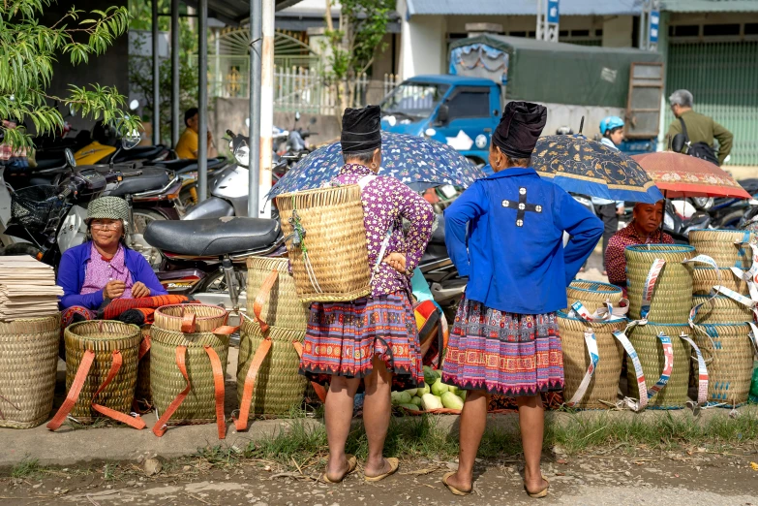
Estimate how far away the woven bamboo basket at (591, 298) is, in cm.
509.8
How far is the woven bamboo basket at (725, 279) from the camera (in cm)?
527.7
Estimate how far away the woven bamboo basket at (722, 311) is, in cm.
523.4
